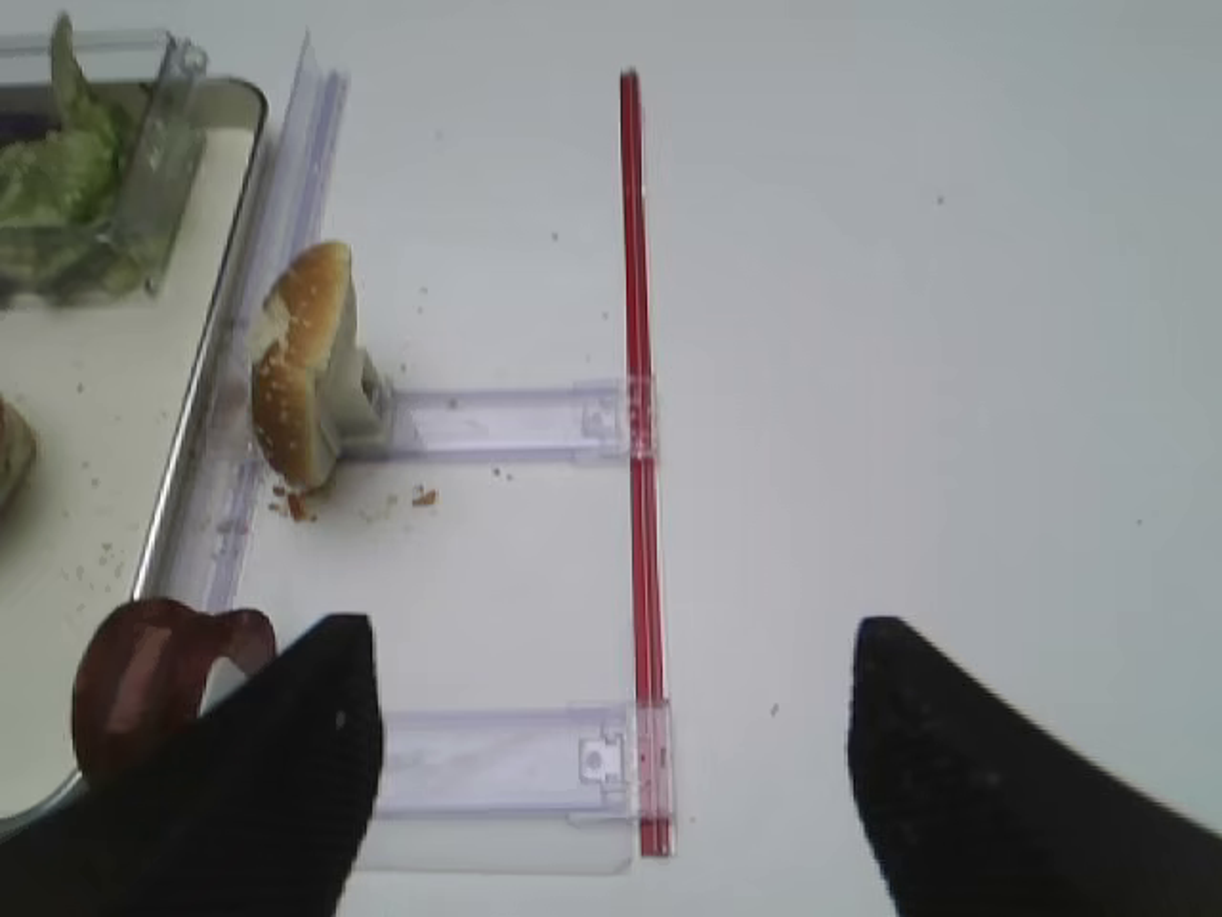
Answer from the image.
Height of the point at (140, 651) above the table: 6.2cm.
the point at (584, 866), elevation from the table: 0.0cm.
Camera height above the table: 33.8cm.
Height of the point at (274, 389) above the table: 7.4cm.
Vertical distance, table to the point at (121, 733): 6.1cm.
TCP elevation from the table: 22.0cm.
